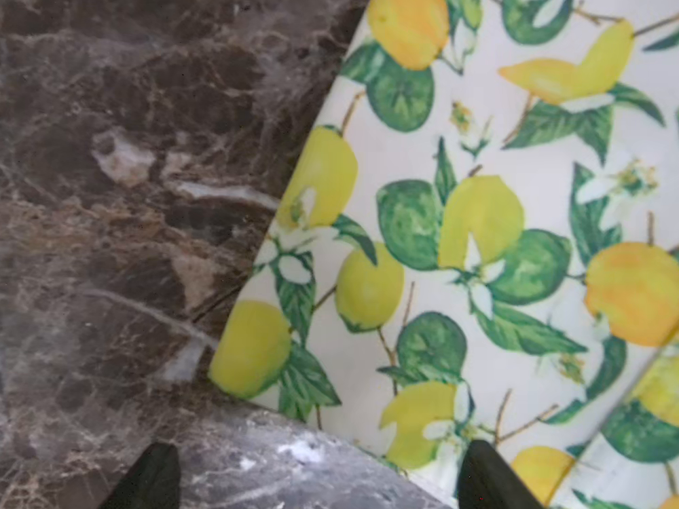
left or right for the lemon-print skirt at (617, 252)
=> Right
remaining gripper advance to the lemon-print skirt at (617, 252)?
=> 3.5 centimetres
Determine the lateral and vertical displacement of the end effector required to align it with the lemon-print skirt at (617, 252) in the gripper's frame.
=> Right by 7.6 centimetres, up by 2.8 centimetres
